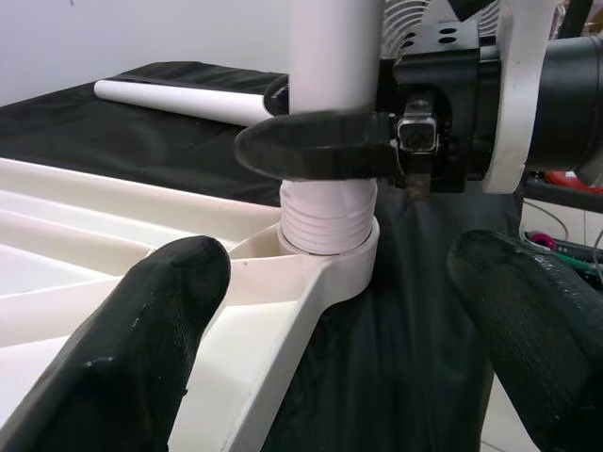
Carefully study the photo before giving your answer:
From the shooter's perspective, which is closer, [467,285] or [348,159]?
[467,285]

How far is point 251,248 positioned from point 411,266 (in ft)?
0.31

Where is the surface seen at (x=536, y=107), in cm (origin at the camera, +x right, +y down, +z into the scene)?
(7.4, -3.9, 12.4)

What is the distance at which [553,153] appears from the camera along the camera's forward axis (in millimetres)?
133

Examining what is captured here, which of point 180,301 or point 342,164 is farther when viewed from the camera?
point 342,164

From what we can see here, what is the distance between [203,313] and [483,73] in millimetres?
110

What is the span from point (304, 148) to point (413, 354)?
108mm

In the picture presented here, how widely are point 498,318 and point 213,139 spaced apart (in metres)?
0.35

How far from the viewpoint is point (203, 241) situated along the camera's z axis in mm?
93

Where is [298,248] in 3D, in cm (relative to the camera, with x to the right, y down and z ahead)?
(-0.5, 1.0, 20.1)

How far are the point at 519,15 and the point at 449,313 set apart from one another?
138mm

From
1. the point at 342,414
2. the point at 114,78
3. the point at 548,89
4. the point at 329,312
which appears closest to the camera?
the point at 548,89

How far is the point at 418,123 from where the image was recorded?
124mm

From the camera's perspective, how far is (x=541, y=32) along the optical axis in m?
0.11

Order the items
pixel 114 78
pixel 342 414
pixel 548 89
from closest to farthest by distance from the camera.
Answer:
pixel 548 89, pixel 342 414, pixel 114 78

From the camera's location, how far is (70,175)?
0.928ft

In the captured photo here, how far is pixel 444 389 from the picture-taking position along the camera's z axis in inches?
6.54

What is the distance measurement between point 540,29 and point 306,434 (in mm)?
160

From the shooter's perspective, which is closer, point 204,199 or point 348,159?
point 348,159

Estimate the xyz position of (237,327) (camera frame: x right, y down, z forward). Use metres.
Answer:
(-0.034, 0.048, 0.187)

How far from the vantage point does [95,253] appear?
23.6 centimetres

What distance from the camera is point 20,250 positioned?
25.2 cm

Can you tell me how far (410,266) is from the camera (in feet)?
0.74
